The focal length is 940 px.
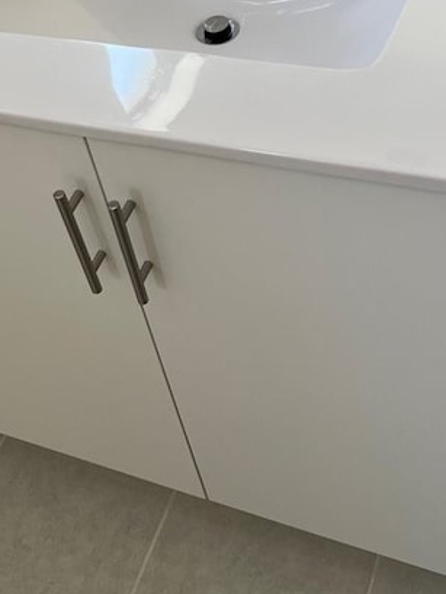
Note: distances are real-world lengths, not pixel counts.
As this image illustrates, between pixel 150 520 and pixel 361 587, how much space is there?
0.33 m

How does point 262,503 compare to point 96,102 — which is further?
point 262,503

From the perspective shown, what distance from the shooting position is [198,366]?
1.09 m

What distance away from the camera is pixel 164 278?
3.20ft

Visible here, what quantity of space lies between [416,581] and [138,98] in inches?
35.8

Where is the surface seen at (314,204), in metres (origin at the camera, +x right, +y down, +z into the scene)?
(0.08, -0.08, 0.80)

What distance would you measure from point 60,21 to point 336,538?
755 millimetres

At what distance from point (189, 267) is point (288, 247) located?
0.41 ft

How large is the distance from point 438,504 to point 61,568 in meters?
0.65

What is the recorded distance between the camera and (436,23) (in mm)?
811

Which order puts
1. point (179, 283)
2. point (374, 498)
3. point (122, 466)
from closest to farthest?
point (179, 283) < point (374, 498) < point (122, 466)

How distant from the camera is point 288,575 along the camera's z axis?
1.45 meters

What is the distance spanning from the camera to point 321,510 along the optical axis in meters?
1.25

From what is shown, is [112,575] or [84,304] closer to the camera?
[84,304]

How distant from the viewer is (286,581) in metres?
1.44

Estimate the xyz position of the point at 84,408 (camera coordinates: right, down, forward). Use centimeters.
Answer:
(-19, 15, 129)

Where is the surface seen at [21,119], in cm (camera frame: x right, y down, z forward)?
(-18, -16, 83)

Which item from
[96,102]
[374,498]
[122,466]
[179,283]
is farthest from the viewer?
[122,466]

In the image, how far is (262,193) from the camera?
2.68 feet

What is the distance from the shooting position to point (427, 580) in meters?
1.42

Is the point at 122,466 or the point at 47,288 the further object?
the point at 122,466

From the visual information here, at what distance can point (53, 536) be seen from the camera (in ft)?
5.04

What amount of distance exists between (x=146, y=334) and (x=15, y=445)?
0.66m
